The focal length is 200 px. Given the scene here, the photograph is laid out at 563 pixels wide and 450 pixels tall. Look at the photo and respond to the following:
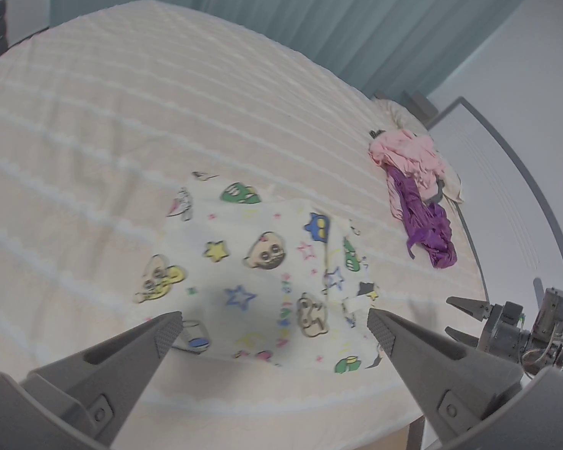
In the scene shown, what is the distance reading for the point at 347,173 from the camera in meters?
0.438

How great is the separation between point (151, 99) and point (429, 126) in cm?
161.9

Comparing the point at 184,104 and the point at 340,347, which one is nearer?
the point at 340,347

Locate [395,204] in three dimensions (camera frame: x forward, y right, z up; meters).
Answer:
(0.472, 0.293, 0.050)

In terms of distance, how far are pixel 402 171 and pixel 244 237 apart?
0.550m

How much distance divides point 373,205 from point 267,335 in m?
0.373

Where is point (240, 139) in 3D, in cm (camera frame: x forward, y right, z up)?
(32.1, -7.0, 14.7)

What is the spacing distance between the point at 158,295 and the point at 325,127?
1.745 ft

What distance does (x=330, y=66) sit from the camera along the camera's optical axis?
1.112 metres

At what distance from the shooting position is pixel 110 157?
0.197 meters

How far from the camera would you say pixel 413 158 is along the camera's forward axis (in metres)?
0.538

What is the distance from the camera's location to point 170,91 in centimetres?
29.7

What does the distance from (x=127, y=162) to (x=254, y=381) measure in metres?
0.298

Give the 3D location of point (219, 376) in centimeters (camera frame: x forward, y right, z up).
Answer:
(16.0, -5.9, -14.9)

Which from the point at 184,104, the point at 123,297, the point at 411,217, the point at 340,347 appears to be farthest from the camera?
the point at 411,217

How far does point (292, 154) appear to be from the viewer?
14.52 inches

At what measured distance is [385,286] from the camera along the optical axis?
1.100ft

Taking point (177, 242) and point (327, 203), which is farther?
point (327, 203)

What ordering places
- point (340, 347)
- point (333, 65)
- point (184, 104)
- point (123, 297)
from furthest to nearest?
point (333, 65) → point (184, 104) → point (340, 347) → point (123, 297)

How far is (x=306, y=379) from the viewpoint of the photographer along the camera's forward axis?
197mm

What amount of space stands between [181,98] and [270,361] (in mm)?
422

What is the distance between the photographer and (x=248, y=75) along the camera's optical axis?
45.3 cm

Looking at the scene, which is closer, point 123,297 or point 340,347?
point 123,297
